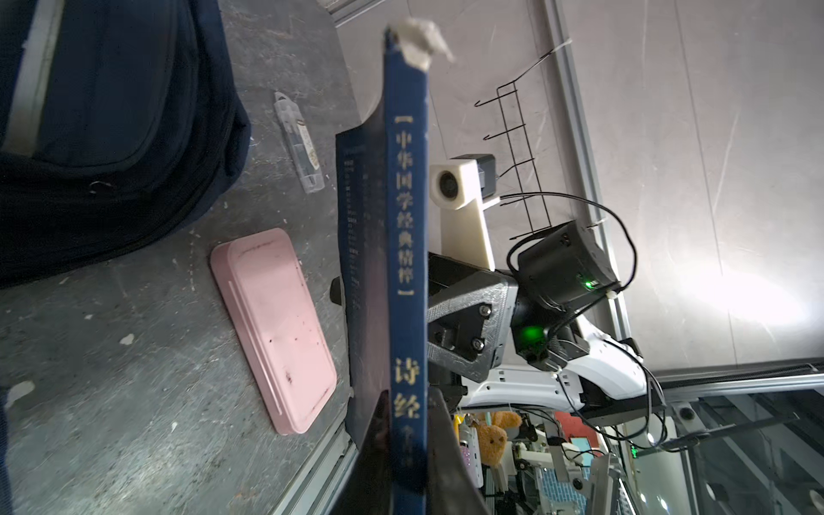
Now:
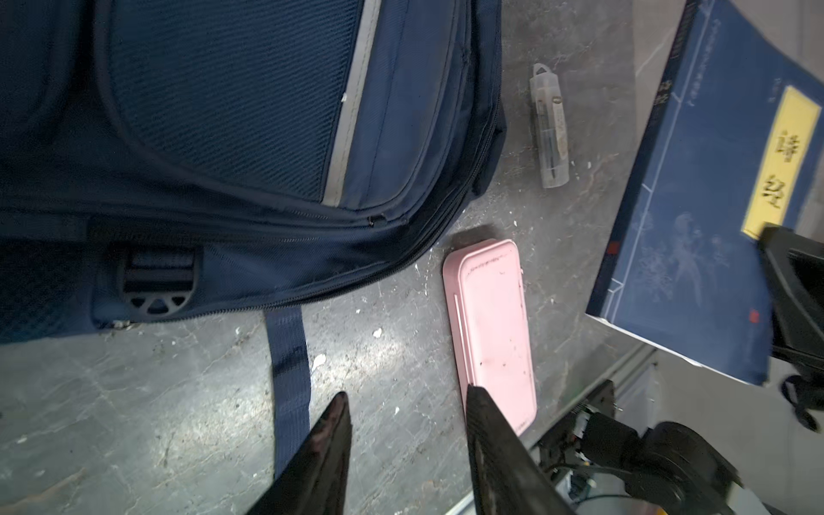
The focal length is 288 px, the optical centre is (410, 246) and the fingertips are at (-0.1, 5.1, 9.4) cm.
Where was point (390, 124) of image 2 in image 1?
[103, 88]
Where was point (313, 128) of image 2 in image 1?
out of view
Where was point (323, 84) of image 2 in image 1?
out of view
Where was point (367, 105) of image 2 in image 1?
[65, 60]
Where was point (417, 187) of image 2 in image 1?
[153, 159]
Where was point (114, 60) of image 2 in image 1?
out of view
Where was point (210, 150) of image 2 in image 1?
out of view
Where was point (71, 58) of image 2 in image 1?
out of view
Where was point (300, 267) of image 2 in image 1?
out of view
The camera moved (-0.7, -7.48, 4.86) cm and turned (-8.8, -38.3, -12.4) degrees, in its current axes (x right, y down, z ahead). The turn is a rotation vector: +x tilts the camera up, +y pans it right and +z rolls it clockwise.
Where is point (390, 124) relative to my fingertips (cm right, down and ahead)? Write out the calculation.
Same point in image 1: (103, 88)
Lens distortion: small
Corrected for the turn = (103, 88) rotated by (8.8, 38.3, 12.4) degrees = (387, 54)
Disparity in y = 54 - 124 = -70 px
Pixels from centre = 54 - 246 = -192 px
Depth = (focal length * move down - pixels from centre * move ahead) / disparity = (288 * (-7.48) - (-192) * 4.86) / (-70) = (-2154.24 - (-933.12)) / (-70) = -1221.12 / (-70) = 17.4 cm
Right of the camera ~ -1.2 cm
Down from the camera ~ -6.9 cm
From the fingertips = (right, down, depth) - fingertips = (-1.2, -6.9, 17.4) - (-0.1, 5.1, 9.4) = (-1.1, -12.0, 8.0) cm
Between the fingers? no
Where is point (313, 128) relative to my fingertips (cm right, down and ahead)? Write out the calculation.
Same point in image 1: out of view, so can't triangulate
Depth by eye ~ 16.0 cm
Right of the camera ~ -5.4 cm
Down from the camera ~ -6.1 cm
From the fingertips = (right, down, depth) - fingertips = (-5.4, -6.1, 16.0) - (-0.1, 5.1, 9.4) = (-5.3, -11.2, 6.6) cm
Between the fingers? no
